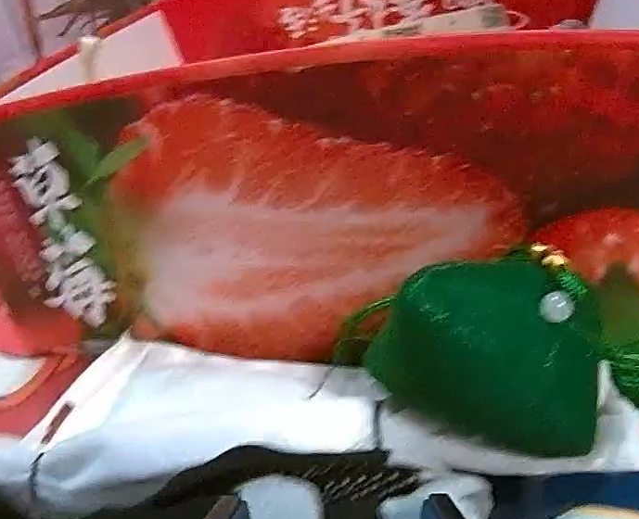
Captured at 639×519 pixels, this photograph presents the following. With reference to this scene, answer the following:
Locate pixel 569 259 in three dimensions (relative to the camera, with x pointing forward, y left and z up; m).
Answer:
(0.225, -0.084, 0.001)

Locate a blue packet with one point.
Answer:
(637, 498)

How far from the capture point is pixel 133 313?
29.7 cm

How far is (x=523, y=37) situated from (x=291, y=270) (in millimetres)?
120

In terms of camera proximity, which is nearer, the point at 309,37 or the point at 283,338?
the point at 283,338

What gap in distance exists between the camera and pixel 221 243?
0.859 feet

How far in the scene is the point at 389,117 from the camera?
0.216 metres

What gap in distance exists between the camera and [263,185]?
0.797ft

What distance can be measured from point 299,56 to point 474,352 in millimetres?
107

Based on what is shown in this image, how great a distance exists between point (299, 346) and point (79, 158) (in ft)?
0.378

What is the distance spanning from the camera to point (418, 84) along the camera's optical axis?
207 millimetres

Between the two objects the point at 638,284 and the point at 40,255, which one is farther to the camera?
the point at 40,255

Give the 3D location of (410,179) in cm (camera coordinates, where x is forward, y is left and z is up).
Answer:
(22.6, -2.9, 2.6)

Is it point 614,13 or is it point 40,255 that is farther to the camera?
point 614,13

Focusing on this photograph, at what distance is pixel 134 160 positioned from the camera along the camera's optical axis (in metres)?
0.252

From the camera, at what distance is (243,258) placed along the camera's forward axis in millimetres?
262

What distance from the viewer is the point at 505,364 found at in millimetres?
174
